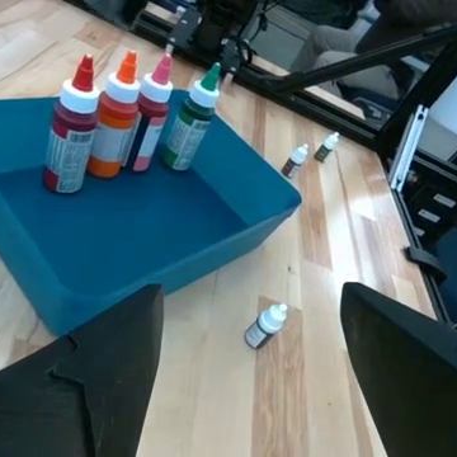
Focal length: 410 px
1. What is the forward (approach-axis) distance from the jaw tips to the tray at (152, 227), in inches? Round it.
11 inches.
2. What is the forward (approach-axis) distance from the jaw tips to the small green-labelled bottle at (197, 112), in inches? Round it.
13 inches.
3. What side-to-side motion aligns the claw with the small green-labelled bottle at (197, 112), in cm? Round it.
Left 3 centimeters.
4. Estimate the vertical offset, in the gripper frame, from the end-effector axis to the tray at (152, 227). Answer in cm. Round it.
Down 7 centimeters.
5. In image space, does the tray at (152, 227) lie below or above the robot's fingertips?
Above.
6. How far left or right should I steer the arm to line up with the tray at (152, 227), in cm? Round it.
Left 7 centimeters.
